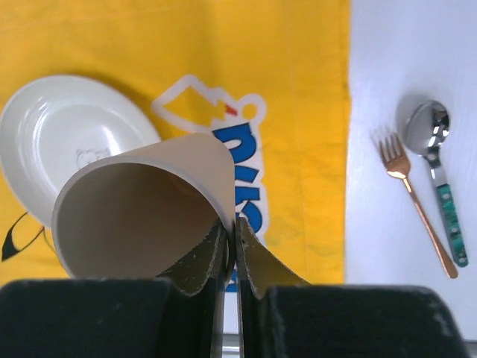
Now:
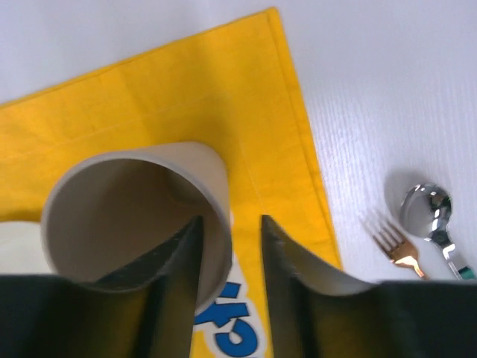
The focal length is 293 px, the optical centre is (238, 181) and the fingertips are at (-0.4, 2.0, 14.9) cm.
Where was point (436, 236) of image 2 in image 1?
[429, 154]
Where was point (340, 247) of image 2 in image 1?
[349, 153]
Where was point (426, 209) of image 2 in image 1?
[428, 125]
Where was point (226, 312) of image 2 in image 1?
[240, 194]
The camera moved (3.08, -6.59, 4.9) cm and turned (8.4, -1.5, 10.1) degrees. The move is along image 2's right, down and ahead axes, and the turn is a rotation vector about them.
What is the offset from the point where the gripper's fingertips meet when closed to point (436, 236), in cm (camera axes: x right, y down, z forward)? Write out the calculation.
In image 1: (429, 154)
Lens distortion: small
With the camera's turn undone = (429, 154) rotated by (-8.4, 1.5, -10.1) degrees = (434, 163)
Shift in y = 163 - 236 = -73 px
Pixels from centre = 163 - 181 = -18 px
Depth = (focal length · move down - pixels from centre · move ahead) / shift = (293 · (-6.59) - (-18) · 4.9) / (-73) = (-1930.87 - (-88.2)) / (-73) = -1842.67 / (-73) = 25.2 cm
Right of the camera ≈ 17.3 cm
Down from the camera ≈ 4.8 cm
Offset = (right, down, depth) - fingertips = (17.3, 4.8, 25.2) - (-0.4, 2.0, 14.9) = (17.7, 2.8, 10.3) cm
Is that point where the fingertips would close? no
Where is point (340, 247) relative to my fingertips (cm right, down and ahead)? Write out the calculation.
In image 1: (349, 153)
Lens distortion: small
With the camera's turn undone = (349, 153) rotated by (-8.4, 1.5, -10.1) degrees = (354, 176)
Shift in y = 176 - 247 = -71 px
Pixels from centre = 176 - 181 = -5 px
Depth = (focal length · move down - pixels from centre · move ahead) / shift = (293 · (-6.59) - (-5) · 4.9) / (-71) = (-1930.87 - (-24.5)) / (-71) = -1906.37 / (-71) = 26.9 cm
Right of the camera = (x - centre x) · depth / focal length = (340 - 238) · 26.9 / 293 = 9.4 cm
Down from the camera = (y - centre y) · depth / focal length = (247 - 181) · 26.9 / 293 = 6.1 cm
Offset = (right, down, depth) - fingertips = (9.4, 6.1, 26.9) - (-0.4, 2.0, 14.9) = (9.8, 4.1, 12.0) cm
Is that point where the fingertips would close? no
